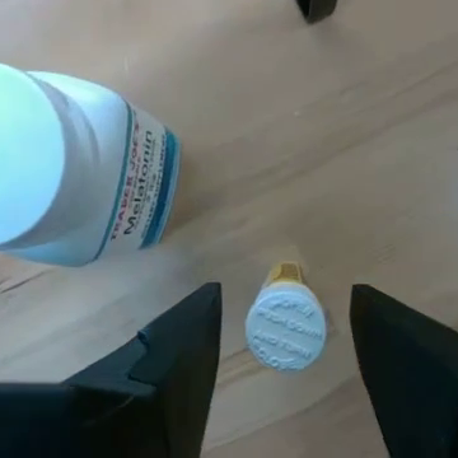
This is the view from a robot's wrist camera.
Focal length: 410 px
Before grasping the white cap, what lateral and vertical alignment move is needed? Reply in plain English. For a straight-on approach to the white cap, shift the end effector 0.3 centimeters to the left and 0.3 centimeters down.
